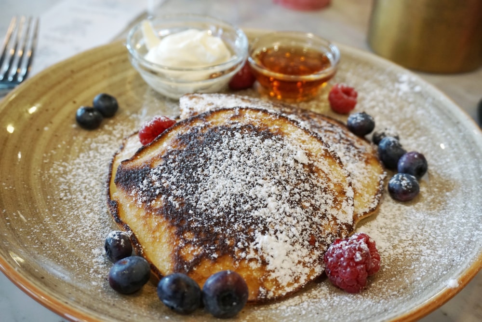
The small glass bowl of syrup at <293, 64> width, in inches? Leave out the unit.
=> 2.1
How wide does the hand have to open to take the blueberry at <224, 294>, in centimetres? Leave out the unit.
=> 1.7
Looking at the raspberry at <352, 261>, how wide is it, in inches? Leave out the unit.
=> 0.8
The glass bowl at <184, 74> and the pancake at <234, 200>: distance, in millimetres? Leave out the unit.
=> 109
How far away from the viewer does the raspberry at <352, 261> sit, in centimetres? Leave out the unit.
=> 26.1
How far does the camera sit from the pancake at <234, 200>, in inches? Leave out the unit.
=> 10.8
